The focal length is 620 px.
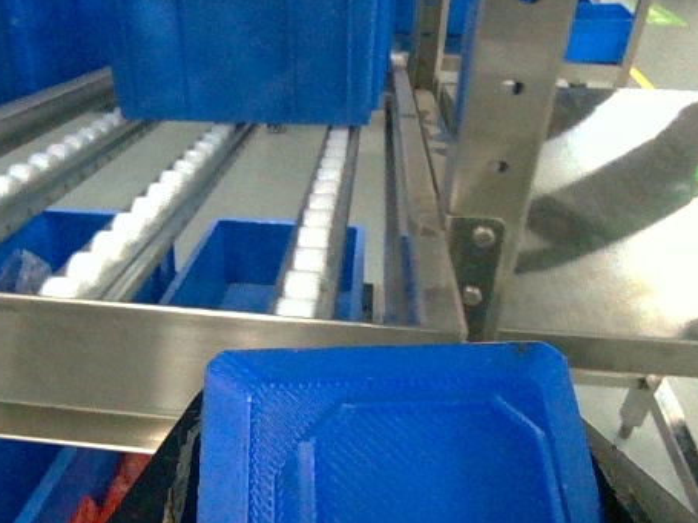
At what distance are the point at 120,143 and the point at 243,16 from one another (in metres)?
0.22

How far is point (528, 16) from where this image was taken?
13.49 inches

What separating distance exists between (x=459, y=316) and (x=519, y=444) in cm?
26.3

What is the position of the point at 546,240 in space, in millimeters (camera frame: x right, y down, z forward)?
(196, -21, 630)

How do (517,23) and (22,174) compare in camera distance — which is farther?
(22,174)

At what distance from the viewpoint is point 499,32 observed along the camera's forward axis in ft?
1.14

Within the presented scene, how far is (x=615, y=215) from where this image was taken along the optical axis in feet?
2.23

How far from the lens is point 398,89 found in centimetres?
85.8

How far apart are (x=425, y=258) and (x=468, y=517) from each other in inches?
12.56

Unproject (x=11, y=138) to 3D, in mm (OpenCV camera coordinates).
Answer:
(-373, -136, 664)

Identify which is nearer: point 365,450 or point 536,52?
point 365,450

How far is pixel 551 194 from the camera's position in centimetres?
71.4

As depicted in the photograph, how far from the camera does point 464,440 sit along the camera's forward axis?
0.223 ft

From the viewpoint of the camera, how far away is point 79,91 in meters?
0.81

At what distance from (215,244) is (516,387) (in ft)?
4.36

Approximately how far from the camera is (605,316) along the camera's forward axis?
20.79 inches

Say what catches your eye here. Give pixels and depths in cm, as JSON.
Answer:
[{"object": "roller shelf", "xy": [177, 209], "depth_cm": 53.2}]

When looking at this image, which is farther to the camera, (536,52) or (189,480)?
(536,52)
